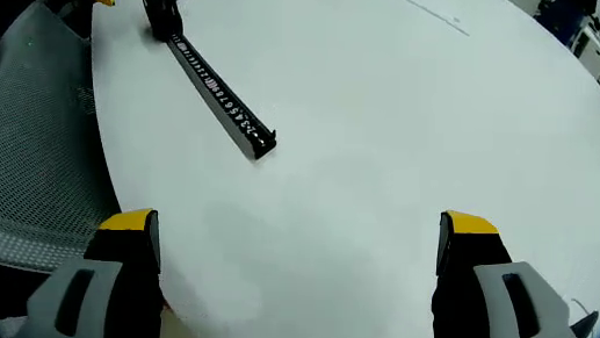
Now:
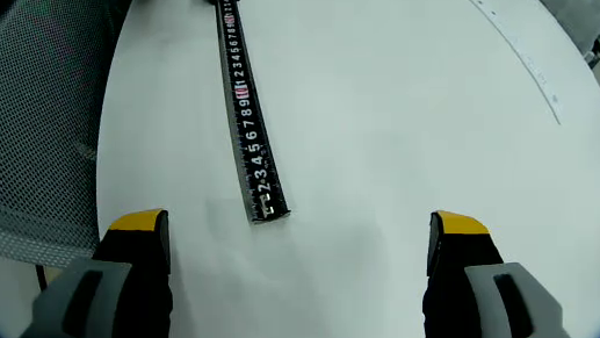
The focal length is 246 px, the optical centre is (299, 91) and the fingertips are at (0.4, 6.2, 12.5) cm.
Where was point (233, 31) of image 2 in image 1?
[189, 52]
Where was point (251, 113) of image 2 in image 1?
[238, 110]
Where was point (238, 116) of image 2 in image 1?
[230, 115]
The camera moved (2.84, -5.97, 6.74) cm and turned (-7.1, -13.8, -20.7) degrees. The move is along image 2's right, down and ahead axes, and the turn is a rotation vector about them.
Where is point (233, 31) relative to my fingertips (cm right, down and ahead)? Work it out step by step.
In image 1: (189, 52)
Lens distortion: too large to triangulate
Depth ≈ 24.0 cm
Right of the camera ≈ -6.7 cm
Down from the camera ≈ -6.1 cm
From the fingertips = (right, down, depth) - fingertips = (-6.7, -6.1, 24.0) - (0.4, 6.2, 12.5) = (-7.1, -12.3, 11.5) cm
Between the fingers? no
